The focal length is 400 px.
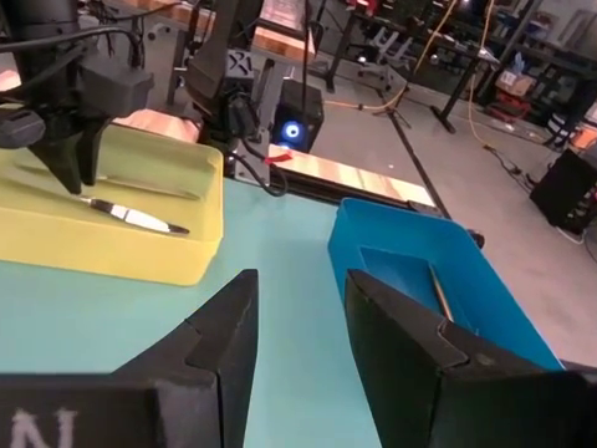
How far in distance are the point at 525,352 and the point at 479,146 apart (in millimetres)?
4317

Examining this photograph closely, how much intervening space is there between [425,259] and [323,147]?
2.488 m

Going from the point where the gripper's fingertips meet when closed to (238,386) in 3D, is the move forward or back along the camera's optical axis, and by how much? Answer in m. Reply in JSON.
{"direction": "back", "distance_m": 0.039}

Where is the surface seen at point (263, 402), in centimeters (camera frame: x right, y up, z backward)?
(-3.0, -14.8, -33.4)

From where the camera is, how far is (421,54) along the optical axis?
3.950 metres

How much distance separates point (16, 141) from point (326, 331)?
0.322m

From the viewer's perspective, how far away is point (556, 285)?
2.488 metres

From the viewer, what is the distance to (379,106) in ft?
13.377

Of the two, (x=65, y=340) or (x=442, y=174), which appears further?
(x=442, y=174)

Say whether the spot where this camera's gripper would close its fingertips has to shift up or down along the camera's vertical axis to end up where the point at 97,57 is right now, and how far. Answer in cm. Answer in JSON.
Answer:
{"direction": "up", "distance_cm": 16.2}

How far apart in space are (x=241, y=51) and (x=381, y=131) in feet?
11.089

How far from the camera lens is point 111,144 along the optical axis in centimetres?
47.3

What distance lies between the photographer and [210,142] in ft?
1.755

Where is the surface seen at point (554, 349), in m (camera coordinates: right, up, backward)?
(1.211, -0.594, -1.992)

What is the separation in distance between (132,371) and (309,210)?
1.761 ft

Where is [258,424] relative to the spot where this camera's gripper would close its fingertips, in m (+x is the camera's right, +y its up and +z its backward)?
(-0.035, -0.141, -0.208)

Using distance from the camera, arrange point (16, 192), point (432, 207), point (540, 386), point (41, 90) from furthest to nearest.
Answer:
1. point (432, 207)
2. point (16, 192)
3. point (41, 90)
4. point (540, 386)

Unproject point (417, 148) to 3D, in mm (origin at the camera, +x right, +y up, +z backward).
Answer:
(1039, 663, -3634)

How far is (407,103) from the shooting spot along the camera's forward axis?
4.729 metres

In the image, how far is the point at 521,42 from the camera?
4402 millimetres

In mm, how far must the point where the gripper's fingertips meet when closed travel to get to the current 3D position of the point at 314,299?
347

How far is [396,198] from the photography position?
694 mm

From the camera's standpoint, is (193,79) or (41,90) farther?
(193,79)

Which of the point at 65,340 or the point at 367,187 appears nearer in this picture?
the point at 65,340

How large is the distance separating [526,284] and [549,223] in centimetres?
113.4

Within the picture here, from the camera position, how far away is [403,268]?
556mm

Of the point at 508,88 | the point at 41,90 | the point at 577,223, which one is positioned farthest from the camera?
the point at 508,88
